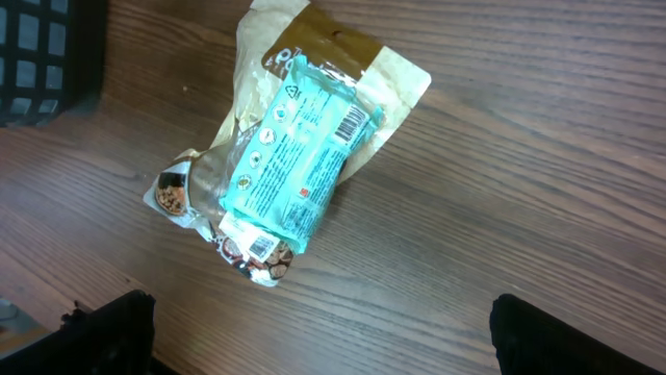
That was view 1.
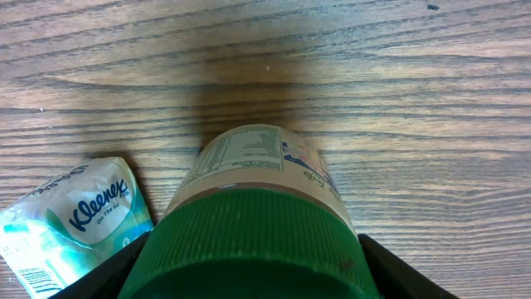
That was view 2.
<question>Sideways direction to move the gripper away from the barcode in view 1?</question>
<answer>Left</answer>
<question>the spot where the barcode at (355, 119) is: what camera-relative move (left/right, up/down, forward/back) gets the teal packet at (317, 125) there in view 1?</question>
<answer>26 mm right, 4 mm up, 1 mm back</answer>
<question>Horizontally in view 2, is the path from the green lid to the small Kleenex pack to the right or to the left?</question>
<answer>Left</answer>
